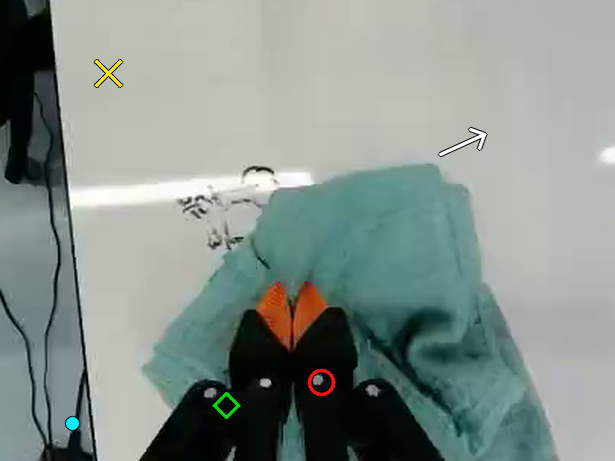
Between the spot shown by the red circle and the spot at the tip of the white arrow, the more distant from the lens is the spot at the tip of the white arrow.
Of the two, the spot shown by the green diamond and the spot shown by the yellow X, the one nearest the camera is the spot shown by the green diamond.
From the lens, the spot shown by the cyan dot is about 96.4 cm away.
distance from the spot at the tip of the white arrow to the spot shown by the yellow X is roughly 23.2 cm
